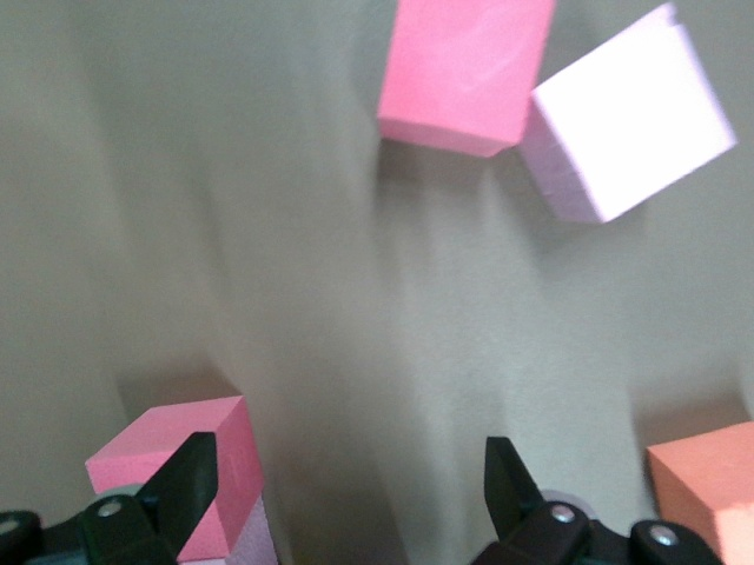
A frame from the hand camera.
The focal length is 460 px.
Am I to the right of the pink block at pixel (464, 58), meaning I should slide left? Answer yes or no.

No.

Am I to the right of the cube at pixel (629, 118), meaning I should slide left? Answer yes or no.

No.

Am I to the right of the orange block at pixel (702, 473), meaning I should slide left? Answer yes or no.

No.

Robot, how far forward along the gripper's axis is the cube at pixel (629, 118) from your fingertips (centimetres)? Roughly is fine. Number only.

3

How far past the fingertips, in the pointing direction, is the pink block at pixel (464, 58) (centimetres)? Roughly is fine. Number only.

3

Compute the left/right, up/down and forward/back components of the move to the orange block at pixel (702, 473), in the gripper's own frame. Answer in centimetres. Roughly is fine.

right by 18, down by 4, forward by 7

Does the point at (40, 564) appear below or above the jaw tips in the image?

Below.

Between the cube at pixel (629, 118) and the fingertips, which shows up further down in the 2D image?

The fingertips.

